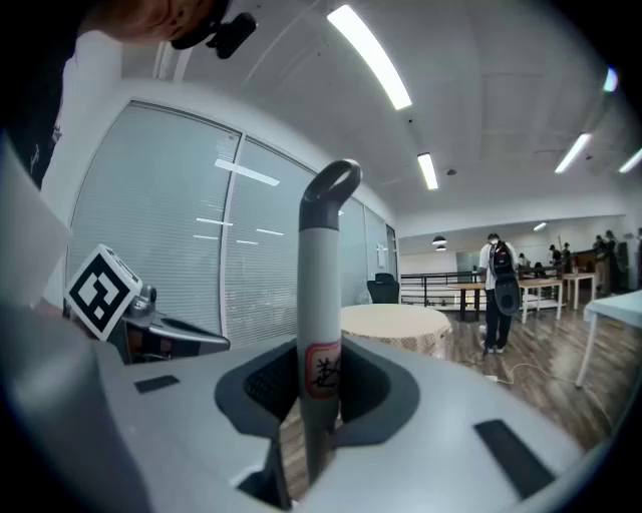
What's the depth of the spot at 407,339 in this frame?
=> 73 cm
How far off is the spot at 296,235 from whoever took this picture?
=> 146 cm
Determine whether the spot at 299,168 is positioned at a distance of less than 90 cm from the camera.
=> no
